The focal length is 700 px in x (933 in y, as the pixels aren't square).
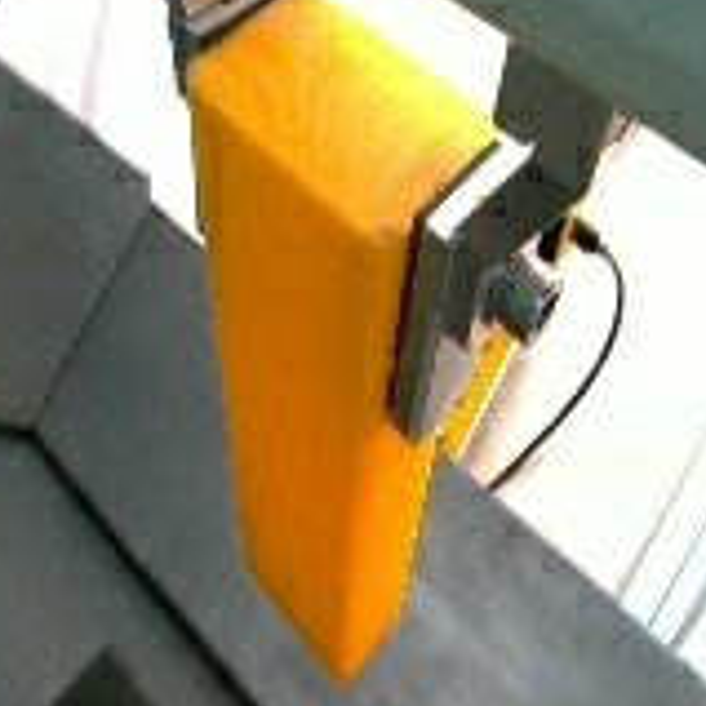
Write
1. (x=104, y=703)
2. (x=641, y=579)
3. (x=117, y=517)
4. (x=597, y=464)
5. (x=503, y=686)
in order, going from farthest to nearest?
(x=597, y=464) > (x=641, y=579) > (x=117, y=517) > (x=503, y=686) > (x=104, y=703)

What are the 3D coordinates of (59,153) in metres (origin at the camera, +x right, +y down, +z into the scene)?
(-0.228, -0.117, 0.531)

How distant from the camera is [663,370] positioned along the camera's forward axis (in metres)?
0.554

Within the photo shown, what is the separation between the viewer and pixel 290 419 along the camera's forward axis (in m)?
0.159

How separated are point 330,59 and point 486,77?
22.99 inches

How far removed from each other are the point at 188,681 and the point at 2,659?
0.370 ft

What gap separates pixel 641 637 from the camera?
1.427 feet

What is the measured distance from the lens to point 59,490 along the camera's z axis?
44.4cm

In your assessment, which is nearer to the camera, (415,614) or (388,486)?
(388,486)

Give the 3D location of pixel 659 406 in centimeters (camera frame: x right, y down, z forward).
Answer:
(23.0, 3.2, 55.1)

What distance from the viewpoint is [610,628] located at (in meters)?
0.435

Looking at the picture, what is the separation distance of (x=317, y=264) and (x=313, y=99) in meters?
0.022

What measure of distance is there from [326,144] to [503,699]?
337mm

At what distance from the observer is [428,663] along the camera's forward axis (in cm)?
40.2

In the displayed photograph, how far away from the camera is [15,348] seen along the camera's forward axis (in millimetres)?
461

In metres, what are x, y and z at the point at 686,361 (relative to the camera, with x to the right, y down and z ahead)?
(0.249, 0.007, 0.551)

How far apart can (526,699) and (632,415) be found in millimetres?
225

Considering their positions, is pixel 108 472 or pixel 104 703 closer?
pixel 104 703

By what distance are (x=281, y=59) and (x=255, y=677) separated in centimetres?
31.2

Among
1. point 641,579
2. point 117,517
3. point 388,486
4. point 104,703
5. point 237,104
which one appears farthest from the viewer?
point 641,579

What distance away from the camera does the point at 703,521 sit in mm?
504

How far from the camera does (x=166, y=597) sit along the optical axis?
1.333 feet

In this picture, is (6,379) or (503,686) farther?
(6,379)
